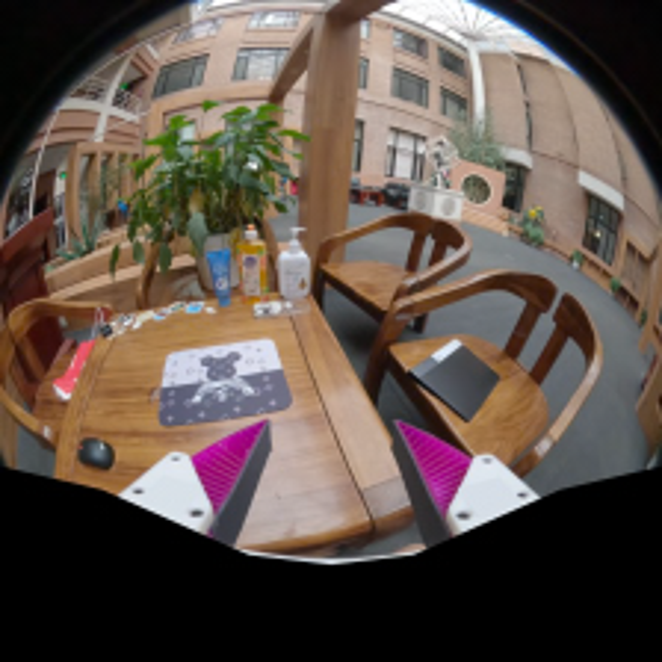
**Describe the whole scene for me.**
A gripper with magenta-lined fingers reaches toward a wooden table holding a mouse, a patterned mat, a few bottles and a blue tube. Wooden armchairs surround the table, one with a flat dark item on its seat, and a leafy plant stands behind. The background is a large indoor courtyard with brick walls, windows and a glass roof.

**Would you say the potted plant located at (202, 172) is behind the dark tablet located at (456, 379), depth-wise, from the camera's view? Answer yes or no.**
Yes

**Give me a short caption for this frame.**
Gripper over a wooden table in an atrium

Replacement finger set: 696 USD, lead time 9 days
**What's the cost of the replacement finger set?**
The replacement finger set costs 696 USD.

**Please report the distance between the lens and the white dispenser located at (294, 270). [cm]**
69.0

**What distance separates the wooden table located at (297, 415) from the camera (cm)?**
41.5

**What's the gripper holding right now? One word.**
Nothing

